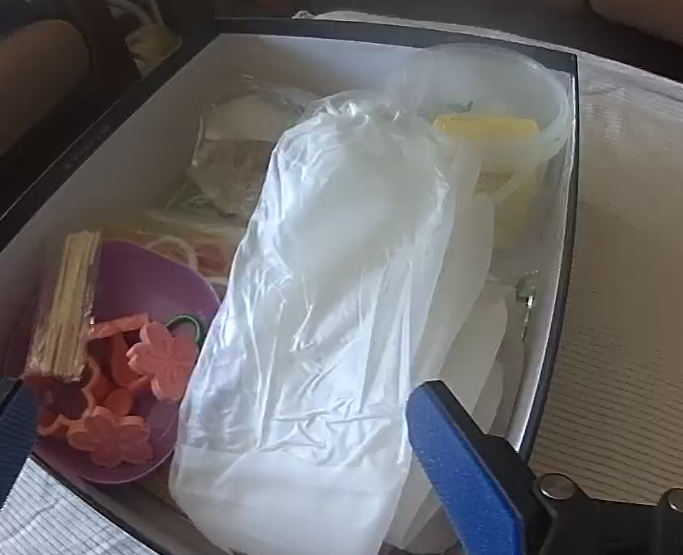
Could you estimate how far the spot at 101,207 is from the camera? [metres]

about 0.303 metres

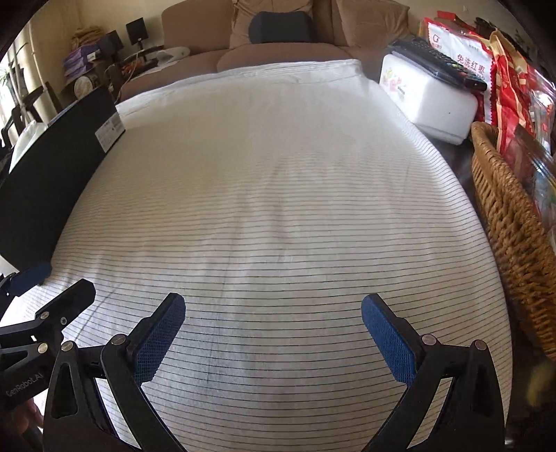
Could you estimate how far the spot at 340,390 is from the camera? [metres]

about 0.090 metres

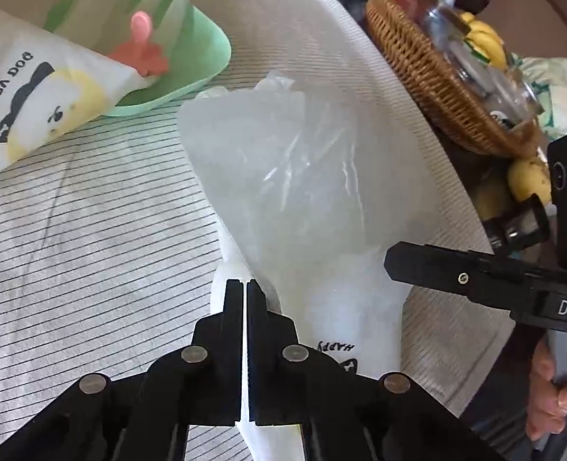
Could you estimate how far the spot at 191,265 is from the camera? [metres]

about 0.164 metres

